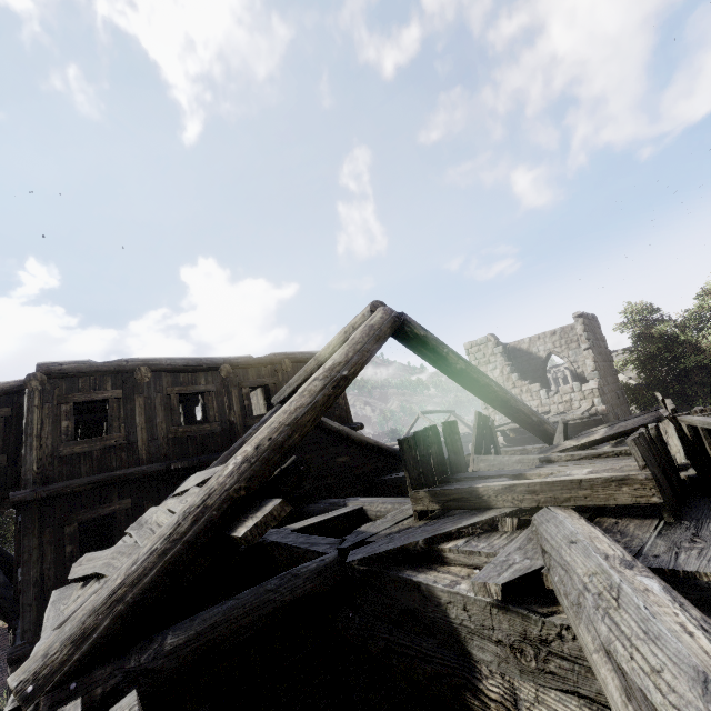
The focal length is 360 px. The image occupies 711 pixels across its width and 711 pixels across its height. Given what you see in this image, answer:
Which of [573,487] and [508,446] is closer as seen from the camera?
[573,487]

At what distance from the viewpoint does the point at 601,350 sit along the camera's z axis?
65.9 ft

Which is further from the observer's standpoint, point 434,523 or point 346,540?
point 346,540

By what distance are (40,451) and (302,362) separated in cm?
748

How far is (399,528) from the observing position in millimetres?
3850

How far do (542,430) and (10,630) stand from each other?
1306 cm

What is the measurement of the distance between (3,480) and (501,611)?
39.8ft

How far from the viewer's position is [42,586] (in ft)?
23.9

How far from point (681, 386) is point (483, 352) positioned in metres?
10.8

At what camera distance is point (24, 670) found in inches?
90.4

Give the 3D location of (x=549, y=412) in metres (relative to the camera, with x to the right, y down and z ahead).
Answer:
(9.88, 2.91, 18.11)

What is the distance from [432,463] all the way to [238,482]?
2.30m

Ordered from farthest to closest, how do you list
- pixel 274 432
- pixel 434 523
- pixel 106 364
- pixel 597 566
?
1. pixel 106 364
2. pixel 274 432
3. pixel 434 523
4. pixel 597 566

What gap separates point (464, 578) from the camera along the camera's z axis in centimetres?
263

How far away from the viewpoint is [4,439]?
9.33 meters

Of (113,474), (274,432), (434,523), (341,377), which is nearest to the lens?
(434,523)

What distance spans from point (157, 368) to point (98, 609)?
27.8 ft

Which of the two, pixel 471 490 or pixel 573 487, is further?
pixel 471 490

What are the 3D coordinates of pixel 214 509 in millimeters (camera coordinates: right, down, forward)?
(-1231, 1348, 3115)

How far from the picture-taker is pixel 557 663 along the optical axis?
6.37ft

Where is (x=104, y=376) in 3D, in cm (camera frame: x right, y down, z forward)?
(-650, 53, 922)

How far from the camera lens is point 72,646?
7.80ft

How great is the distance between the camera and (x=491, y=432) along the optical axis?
5273 mm
